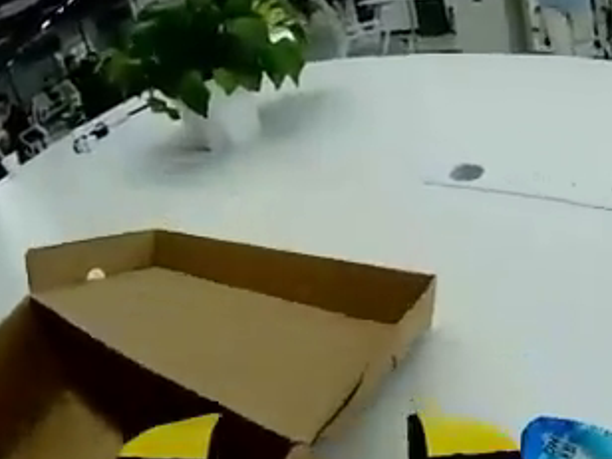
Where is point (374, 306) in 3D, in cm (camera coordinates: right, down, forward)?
(4.8, 5.4, 28.8)

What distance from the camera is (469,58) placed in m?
0.85

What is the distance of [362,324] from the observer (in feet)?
0.94

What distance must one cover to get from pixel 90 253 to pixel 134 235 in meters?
0.05

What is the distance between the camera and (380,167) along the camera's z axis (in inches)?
20.01

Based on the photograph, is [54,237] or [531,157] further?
[54,237]

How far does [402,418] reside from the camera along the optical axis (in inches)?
9.18

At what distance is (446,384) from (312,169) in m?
0.37

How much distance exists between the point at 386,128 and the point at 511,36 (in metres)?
2.62

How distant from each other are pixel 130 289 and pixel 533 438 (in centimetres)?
31.6

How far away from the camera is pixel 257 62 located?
632mm

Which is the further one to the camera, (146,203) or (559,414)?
(146,203)

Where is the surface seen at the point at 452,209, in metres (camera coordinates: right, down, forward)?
(0.144, -0.020, 0.398)

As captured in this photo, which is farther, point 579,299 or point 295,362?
point 579,299

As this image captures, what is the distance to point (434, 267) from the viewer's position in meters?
0.34

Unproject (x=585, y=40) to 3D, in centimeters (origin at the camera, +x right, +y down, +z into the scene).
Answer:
(164.5, -113.2, 189.8)

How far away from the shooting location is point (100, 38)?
4971 mm

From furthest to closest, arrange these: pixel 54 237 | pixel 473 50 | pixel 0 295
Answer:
pixel 473 50 → pixel 54 237 → pixel 0 295

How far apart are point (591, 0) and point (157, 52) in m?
2.39

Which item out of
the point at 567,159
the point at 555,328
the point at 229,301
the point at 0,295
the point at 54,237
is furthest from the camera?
the point at 54,237

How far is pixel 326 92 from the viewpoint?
86.1 centimetres

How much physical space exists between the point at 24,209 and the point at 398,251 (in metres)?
0.90

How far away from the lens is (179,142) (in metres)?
0.85
